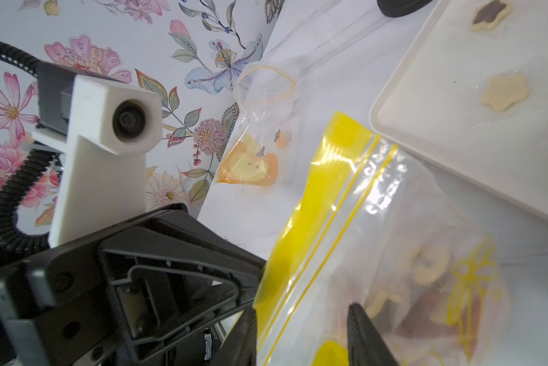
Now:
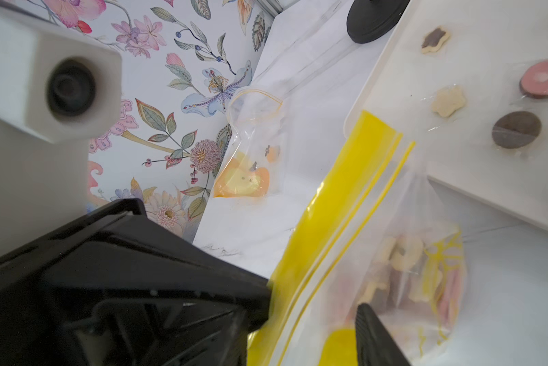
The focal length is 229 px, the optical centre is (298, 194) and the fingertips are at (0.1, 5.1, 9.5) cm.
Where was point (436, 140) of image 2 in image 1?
[486, 138]
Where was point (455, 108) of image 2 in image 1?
[514, 100]
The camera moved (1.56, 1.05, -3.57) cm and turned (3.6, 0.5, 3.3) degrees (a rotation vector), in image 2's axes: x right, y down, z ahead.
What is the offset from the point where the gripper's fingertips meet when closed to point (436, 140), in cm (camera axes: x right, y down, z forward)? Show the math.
Match in image 1: (486, 138)
Lens distortion: small
With the camera's turn undone = (486, 138) rotated by (-3.6, -0.5, -3.3) degrees = (477, 143)
Shift in x = 477 - 436 = 41 px
Pixels from centre = 477 - 298 = 179 px
Depth = (focal length * move right - pixels from centre * move ahead) / shift = (229 * 1.56 - 179 * (-3.57)) / 41 = (357.24 - (-639.03)) / 41 = 996.27 / 41 = 24.3 cm
Right of the camera ~ 14.7 cm
Down from the camera ~ -5.3 cm
Offset = (right, down, depth) - fingertips = (14.7, -5.3, 24.3) - (0.1, 5.1, 9.5) = (14.6, -10.4, 14.8) cm
Between the fingers? no
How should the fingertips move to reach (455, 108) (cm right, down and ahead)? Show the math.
Match in image 1: (514, 100)
Lens distortion: small
With the camera's turn undone = (514, 100) rotated by (-3.6, -0.5, -3.3) degrees = (500, 105)
Shift in x = 500 - 455 = 45 px
Pixels from centre = 500 - 298 = 202 px
Depth = (focal length * move right - pixels from centre * move ahead) / shift = (229 * 1.56 - 202 * (-3.57)) / 45 = (357.24 - (-721.14)) / 45 = 1078.38 / 45 = 24.0 cm
Right of the camera ~ 16.5 cm
Down from the camera ~ -8.4 cm
Offset = (right, down, depth) - fingertips = (16.5, -8.4, 24.0) - (0.1, 5.1, 9.5) = (16.4, -13.5, 14.5) cm
Between the fingers? no
